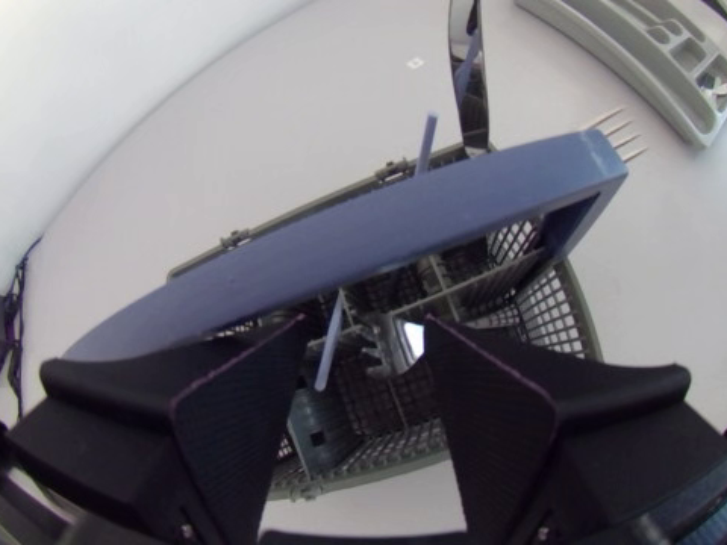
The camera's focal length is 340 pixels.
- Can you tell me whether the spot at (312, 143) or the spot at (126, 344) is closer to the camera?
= spot at (126, 344)
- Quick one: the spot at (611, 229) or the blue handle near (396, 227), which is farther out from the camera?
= spot at (611, 229)
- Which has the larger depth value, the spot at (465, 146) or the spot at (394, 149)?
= spot at (394, 149)
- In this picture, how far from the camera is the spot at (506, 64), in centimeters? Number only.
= 32.4
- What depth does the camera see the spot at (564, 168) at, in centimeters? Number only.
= 6.7
